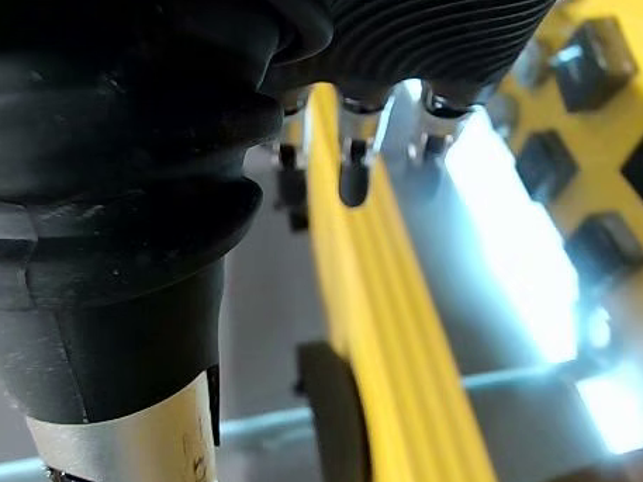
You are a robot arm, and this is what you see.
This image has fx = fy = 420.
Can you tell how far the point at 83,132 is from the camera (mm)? around 53 mm
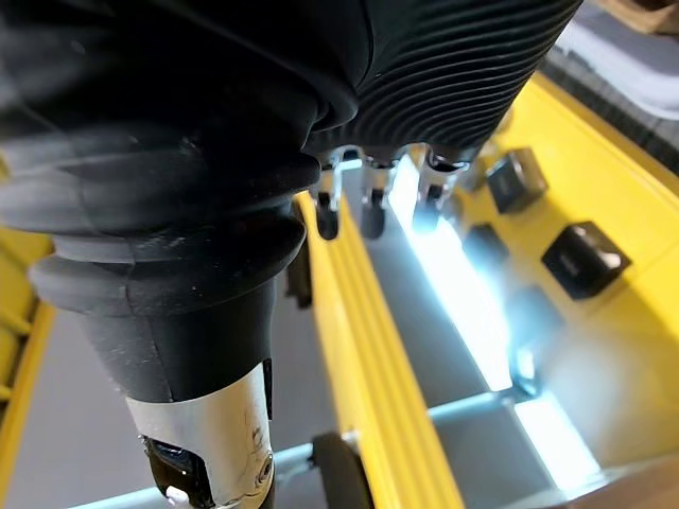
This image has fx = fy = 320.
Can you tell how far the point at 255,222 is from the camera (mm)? around 67 mm
